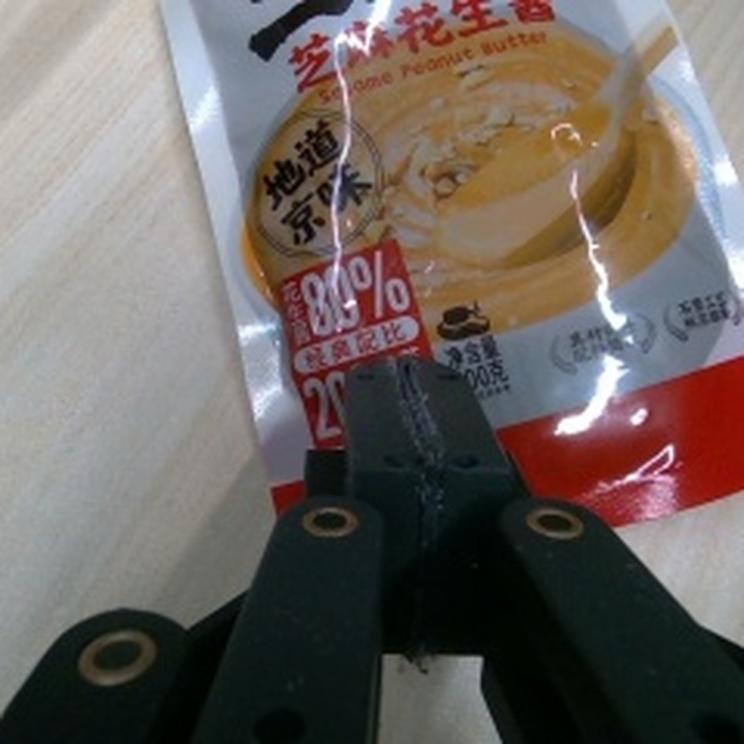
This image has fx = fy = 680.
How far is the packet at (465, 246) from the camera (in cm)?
12.5
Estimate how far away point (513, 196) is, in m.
0.114
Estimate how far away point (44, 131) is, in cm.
12.7
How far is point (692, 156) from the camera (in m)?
0.121
